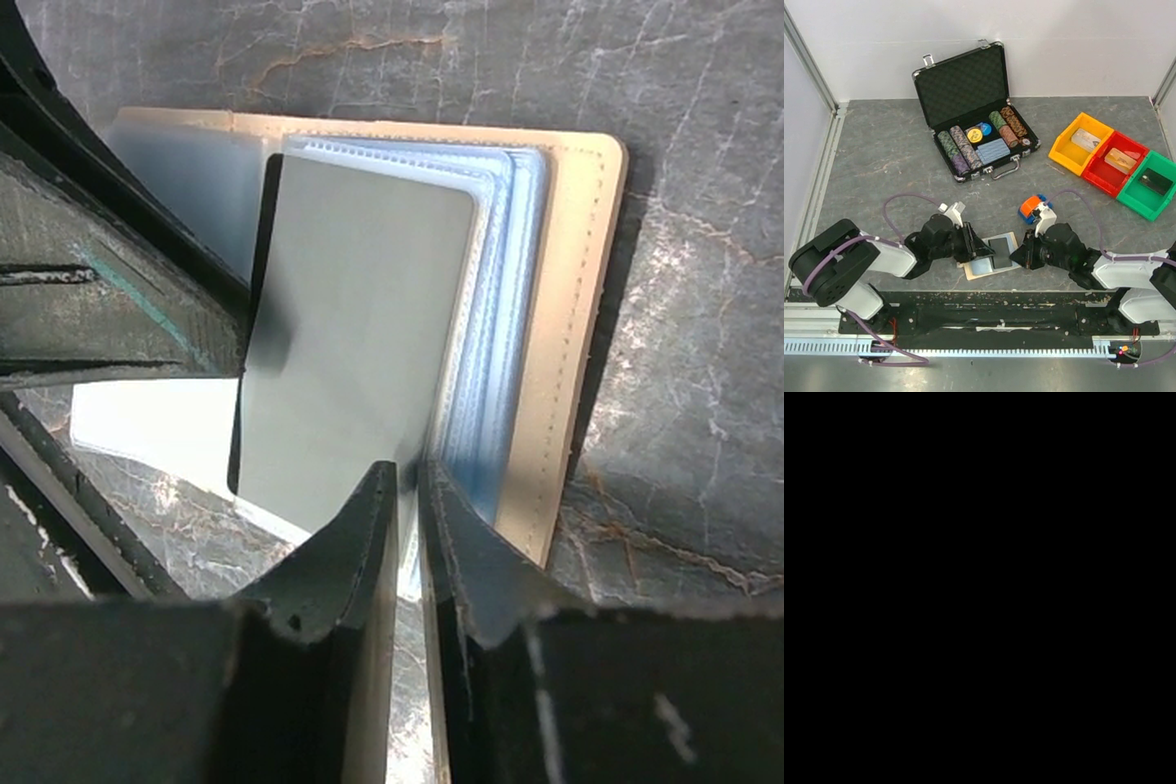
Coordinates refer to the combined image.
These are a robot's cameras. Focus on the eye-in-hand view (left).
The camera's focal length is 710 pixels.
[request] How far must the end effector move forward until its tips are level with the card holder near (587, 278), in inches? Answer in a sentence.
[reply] The approach depth from the fingertips to the card holder near (587, 278) is about 0.8 inches.
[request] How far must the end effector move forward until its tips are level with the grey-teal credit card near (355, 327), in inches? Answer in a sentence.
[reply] The approach depth from the fingertips to the grey-teal credit card near (355, 327) is about 1.2 inches.
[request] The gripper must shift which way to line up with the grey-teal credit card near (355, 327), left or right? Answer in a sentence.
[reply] To center on the grey-teal credit card near (355, 327), the arm must translate left.
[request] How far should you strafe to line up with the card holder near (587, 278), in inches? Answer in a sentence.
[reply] The off-center distance of the card holder near (587, 278) from the gripper centerline is 1.3 inches right.
